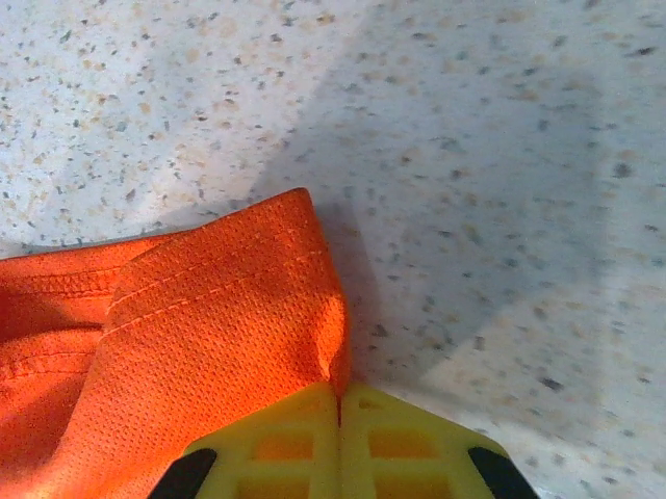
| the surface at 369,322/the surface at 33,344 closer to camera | surface at 369,322 |
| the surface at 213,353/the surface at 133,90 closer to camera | surface at 213,353 |
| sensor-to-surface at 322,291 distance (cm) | 9.5 |
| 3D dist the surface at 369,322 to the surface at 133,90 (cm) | 9.7 |
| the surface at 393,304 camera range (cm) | 10.1 |
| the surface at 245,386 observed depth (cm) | 9.9 |
